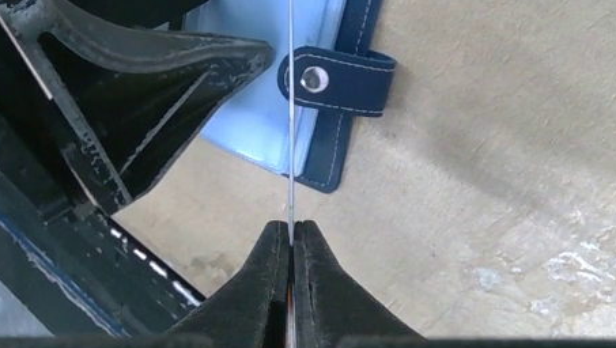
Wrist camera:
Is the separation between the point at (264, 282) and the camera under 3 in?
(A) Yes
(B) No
(B)

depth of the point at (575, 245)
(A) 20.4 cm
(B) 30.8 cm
(A)

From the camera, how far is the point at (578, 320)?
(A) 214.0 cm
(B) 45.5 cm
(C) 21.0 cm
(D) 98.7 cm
(C)

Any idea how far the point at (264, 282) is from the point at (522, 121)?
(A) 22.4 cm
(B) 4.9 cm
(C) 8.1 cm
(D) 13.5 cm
(D)

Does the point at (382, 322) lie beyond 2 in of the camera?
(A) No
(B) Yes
(B)

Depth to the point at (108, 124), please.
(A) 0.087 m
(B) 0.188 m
(B)

